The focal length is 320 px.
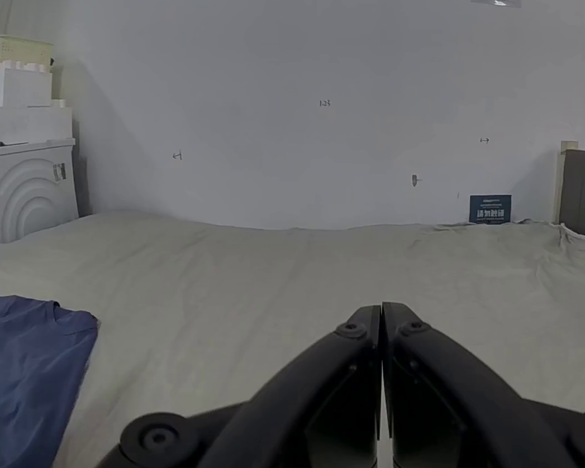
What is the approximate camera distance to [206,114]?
4.033 ft

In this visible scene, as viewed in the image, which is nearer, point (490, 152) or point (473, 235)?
point (473, 235)

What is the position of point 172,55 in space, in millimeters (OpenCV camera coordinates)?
(-565, -716, 1191)

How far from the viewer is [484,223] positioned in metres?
1.086

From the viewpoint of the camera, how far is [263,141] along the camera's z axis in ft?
3.941

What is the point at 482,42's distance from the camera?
2.851 feet

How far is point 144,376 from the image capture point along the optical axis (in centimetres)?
46.9

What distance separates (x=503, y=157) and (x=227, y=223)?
3.759 feet

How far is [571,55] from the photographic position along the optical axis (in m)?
0.764

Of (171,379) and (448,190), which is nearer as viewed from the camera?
(171,379)

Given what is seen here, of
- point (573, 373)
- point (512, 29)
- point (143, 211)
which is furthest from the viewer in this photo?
point (143, 211)

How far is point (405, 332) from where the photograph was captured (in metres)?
0.085

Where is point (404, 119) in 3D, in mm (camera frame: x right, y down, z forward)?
(398, -412, 1044)

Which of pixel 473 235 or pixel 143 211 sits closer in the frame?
pixel 473 235

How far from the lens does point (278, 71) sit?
3.620 ft

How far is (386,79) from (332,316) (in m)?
0.860

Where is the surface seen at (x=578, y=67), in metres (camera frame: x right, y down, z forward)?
(1.120, -0.638, 0.770)

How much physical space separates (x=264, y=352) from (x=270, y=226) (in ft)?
2.627

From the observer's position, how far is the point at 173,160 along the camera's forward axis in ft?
4.370

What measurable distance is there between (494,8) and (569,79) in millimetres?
438

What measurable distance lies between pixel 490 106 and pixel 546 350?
0.935m

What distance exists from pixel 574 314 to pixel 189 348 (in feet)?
2.343

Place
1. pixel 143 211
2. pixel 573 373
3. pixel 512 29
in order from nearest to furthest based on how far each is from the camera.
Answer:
pixel 573 373 → pixel 512 29 → pixel 143 211
